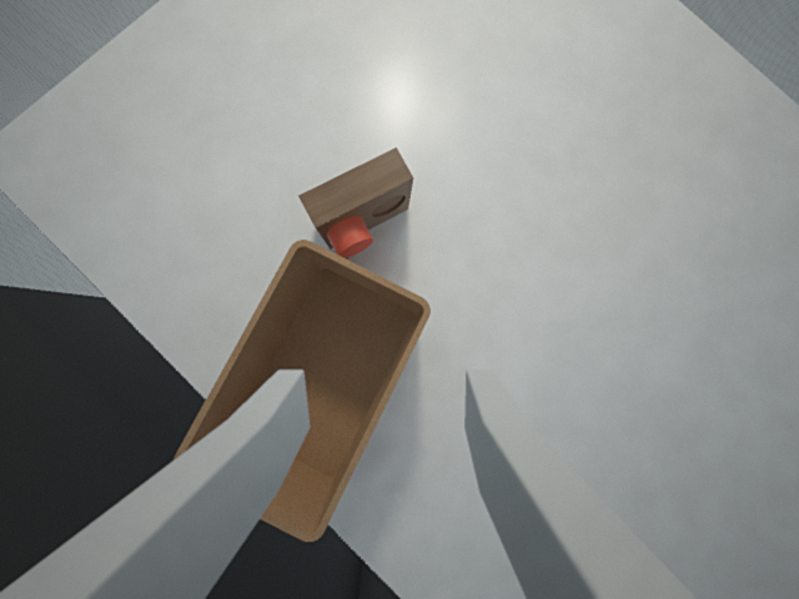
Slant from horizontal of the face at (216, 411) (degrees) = 90
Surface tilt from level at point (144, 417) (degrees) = 90
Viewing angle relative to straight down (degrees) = 6
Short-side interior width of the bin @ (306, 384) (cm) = 13
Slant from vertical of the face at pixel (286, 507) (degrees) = 0
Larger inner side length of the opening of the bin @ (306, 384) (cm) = 23
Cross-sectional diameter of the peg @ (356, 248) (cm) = 5
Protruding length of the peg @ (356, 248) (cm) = 3
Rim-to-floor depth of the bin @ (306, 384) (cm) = 11
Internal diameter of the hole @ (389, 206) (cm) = 5
